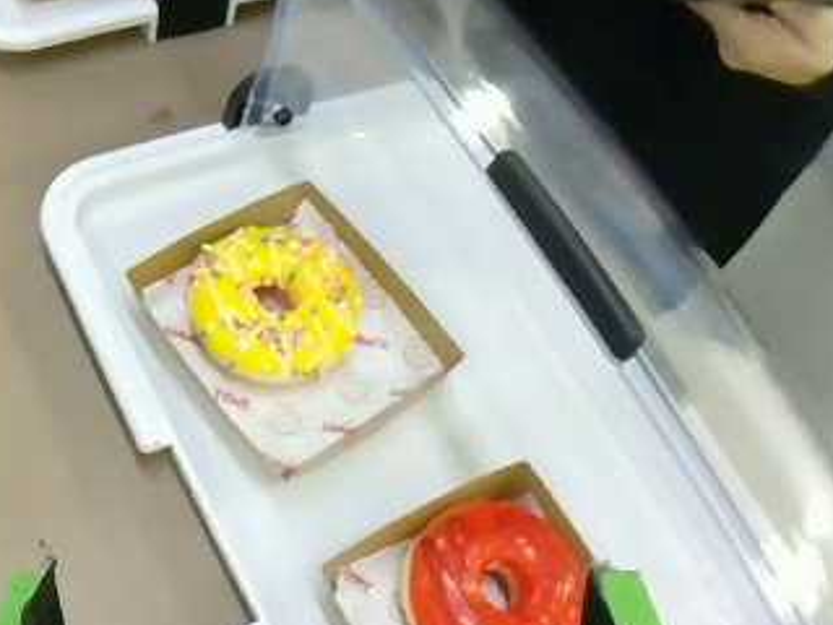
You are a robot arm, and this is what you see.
Sweeping your gaze from the left side of the picture, which of the red-glazed donut at column 495, row 542 or the yellow donut at column 269, row 290 would you notice later?
A) the red-glazed donut
B) the yellow donut
A) the red-glazed donut

From the camera's view, which of the two is not the rightmost: the red-glazed donut at column 495, row 542 or the yellow donut at column 269, row 290?
A) the red-glazed donut
B) the yellow donut
B) the yellow donut

